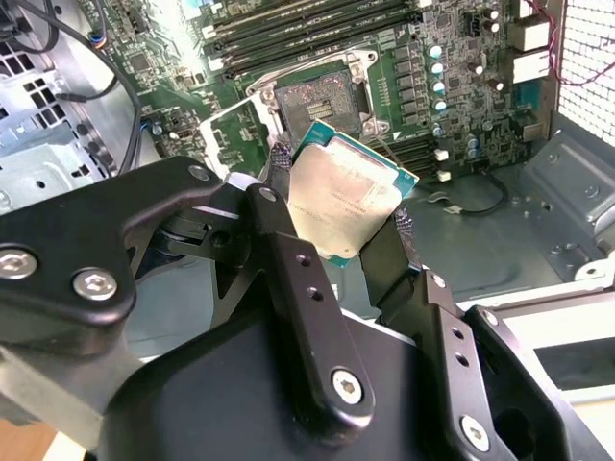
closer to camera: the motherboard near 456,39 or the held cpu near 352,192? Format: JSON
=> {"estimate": "held cpu"}
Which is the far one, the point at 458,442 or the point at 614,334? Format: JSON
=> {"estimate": "point at 614,334"}
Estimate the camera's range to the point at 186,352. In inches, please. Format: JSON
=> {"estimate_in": 2.4}
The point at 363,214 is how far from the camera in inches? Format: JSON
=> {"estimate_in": 5.8}
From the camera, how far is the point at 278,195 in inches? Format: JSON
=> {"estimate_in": 4.5}
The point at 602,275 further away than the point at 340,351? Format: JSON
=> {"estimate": true}
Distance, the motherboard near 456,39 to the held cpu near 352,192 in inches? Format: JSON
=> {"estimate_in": 7.9}
